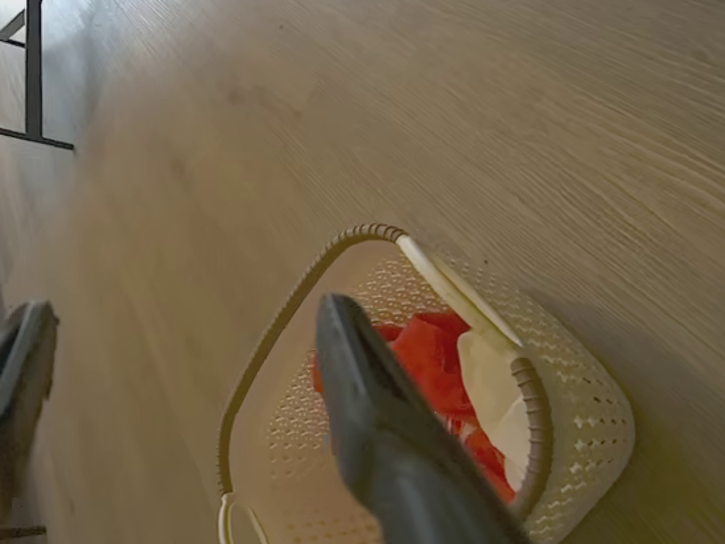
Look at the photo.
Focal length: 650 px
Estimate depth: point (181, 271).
I'd say 988 mm.

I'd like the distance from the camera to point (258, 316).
It's 834 mm away.

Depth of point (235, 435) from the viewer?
Close to 571 mm.

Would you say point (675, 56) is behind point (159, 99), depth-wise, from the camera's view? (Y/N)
N.

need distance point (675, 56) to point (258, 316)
It's about 513 mm.

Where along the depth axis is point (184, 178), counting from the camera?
It's about 1011 mm away.

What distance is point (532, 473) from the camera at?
Close to 395 mm.

